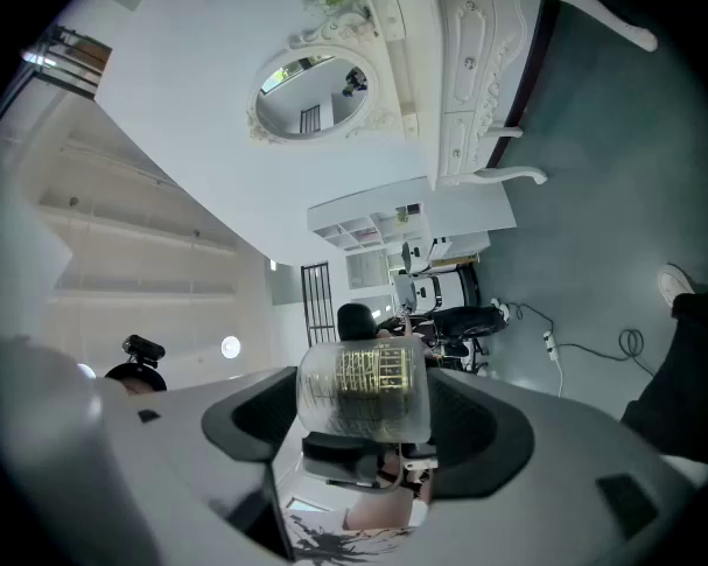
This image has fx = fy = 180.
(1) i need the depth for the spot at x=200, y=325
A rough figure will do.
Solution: 327 cm
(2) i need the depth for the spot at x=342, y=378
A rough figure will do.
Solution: 10 cm
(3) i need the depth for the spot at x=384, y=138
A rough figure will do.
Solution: 92 cm
